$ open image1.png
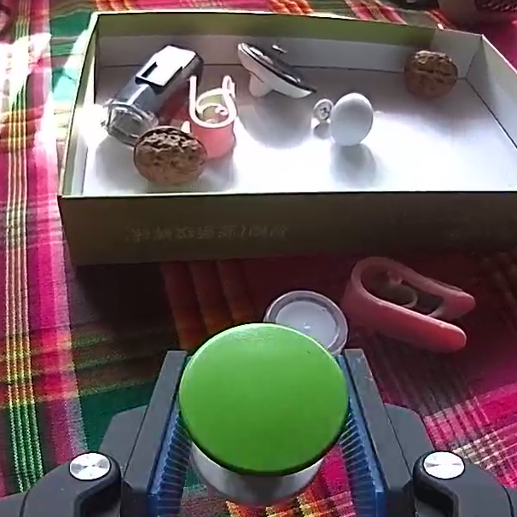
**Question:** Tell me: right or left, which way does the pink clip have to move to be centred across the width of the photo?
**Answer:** left

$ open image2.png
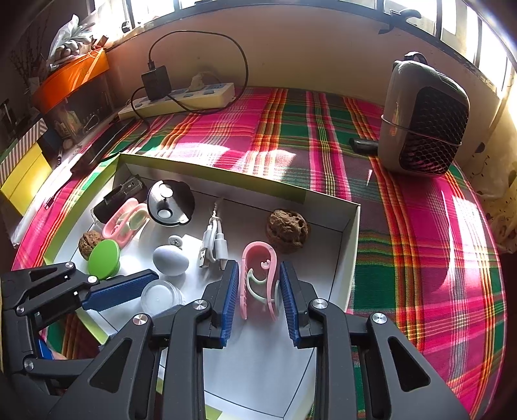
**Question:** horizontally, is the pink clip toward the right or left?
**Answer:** left

